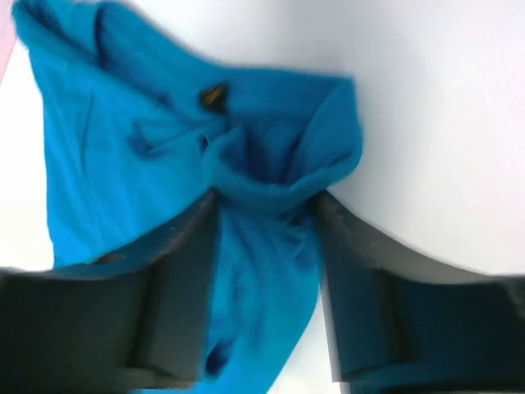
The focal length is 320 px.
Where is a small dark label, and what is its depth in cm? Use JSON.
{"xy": [214, 98], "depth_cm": 15.2}
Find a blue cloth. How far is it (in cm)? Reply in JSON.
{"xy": [135, 149], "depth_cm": 17.8}
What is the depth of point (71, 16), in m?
0.169
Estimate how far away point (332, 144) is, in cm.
13.5
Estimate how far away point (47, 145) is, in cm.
21.0
